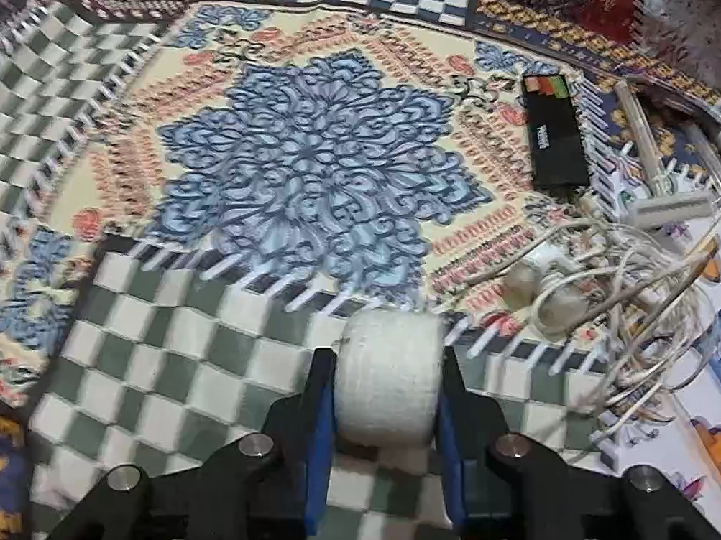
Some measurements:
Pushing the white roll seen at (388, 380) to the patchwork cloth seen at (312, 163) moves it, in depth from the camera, farther
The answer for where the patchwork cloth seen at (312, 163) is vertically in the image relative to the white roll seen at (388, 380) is up.
